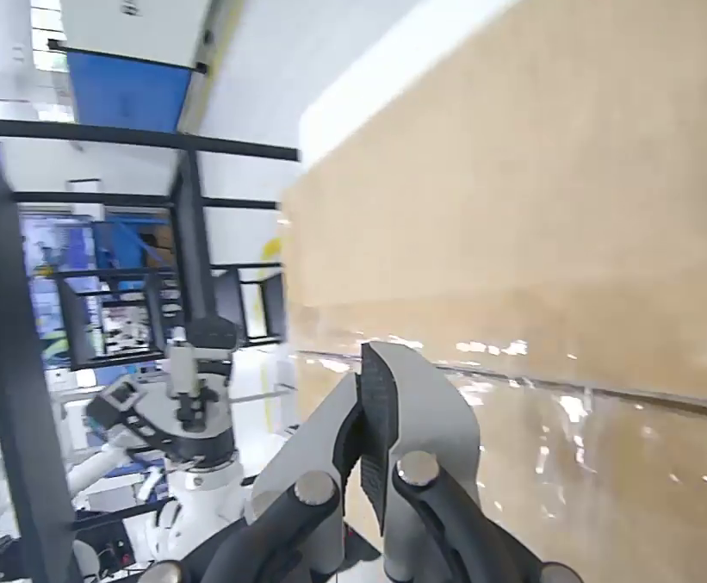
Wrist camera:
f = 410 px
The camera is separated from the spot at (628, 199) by 10.5 centimetres.
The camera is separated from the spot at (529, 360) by 13.8 centimetres.
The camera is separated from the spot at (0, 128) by 64.8 centimetres.
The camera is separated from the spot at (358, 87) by 55.9 centimetres.
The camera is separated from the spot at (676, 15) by 9.5 centimetres.
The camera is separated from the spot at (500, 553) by 6.1 centimetres.
